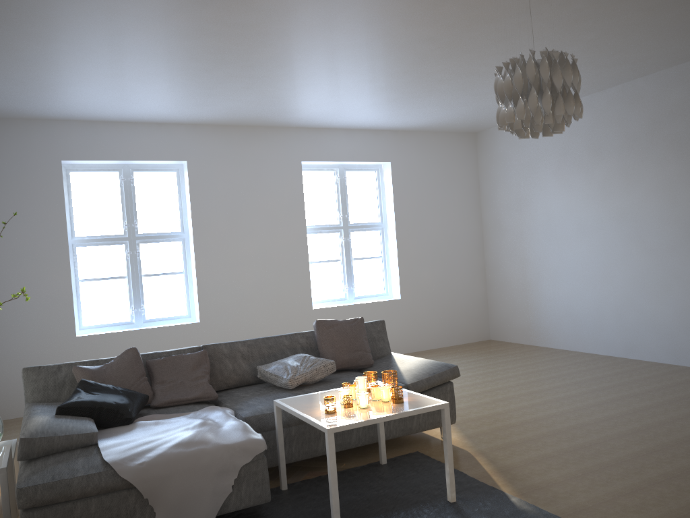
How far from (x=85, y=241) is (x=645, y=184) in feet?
18.4

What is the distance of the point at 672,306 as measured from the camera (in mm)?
5697

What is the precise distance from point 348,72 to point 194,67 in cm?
124

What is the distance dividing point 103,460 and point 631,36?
4614 millimetres

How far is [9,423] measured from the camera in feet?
17.7

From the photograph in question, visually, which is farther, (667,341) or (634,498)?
(667,341)

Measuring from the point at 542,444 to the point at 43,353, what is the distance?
14.9ft

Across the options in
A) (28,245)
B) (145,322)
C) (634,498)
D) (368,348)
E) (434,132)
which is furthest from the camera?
(434,132)

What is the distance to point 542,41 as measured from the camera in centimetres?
454

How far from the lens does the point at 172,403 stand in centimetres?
368

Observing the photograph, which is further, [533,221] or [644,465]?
[533,221]

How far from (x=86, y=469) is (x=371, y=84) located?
3964mm

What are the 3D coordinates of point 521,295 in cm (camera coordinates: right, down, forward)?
(221, 34, 751)

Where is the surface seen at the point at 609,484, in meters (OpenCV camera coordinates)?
(1.36, 1.11, 3.07)

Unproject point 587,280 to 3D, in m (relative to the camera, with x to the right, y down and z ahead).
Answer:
(2.66, 0.13, 6.57)

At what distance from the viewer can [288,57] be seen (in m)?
4.48

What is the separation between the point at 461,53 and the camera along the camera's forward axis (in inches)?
184

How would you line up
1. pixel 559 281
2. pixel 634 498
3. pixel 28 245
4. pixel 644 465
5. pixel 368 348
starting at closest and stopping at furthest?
1. pixel 634 498
2. pixel 644 465
3. pixel 368 348
4. pixel 28 245
5. pixel 559 281

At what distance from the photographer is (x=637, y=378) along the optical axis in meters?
5.28

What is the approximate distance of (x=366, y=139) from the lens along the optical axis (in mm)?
7288

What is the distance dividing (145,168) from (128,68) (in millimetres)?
2004

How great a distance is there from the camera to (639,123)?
5860mm

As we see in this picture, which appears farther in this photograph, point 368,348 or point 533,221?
point 533,221
